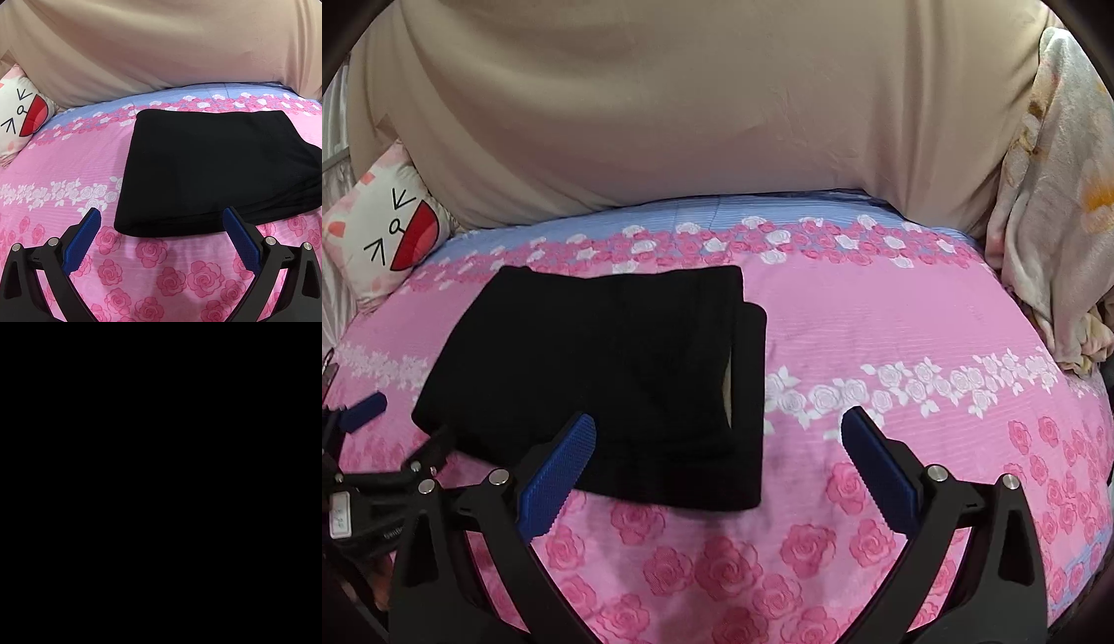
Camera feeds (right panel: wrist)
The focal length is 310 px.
> I'm trying to tell which is farther from the camera, the surface at (x=729, y=230) or the surface at (x=467, y=384). Return JSON.
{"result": "surface at (x=729, y=230)"}
> What distance is the pants seen at (x=610, y=376) from the camera at (cm)? No need to be exact. Return JSON.
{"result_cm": 23}
> From this vantage point, how far off is the surface at (x=806, y=96) (cm)? No need to be exact. Return JSON.
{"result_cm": 31}
> Give me the range from the camera to the surface at (x=892, y=371). Measure in cm. No need to be exact. Return JSON.
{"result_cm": 23}
> How far away does the surface at (x=932, y=183) sit from the point where this was shot (cm)? No need to be exact. Return JSON.
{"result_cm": 37}
> Guess how far the surface at (x=798, y=303) is from the lens. Measure in cm. No need to be exact. Return JSON.
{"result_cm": 30}
> What is the depth value of the surface at (x=923, y=364) (cm)? No need to be exact. Return JSON.
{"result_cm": 23}
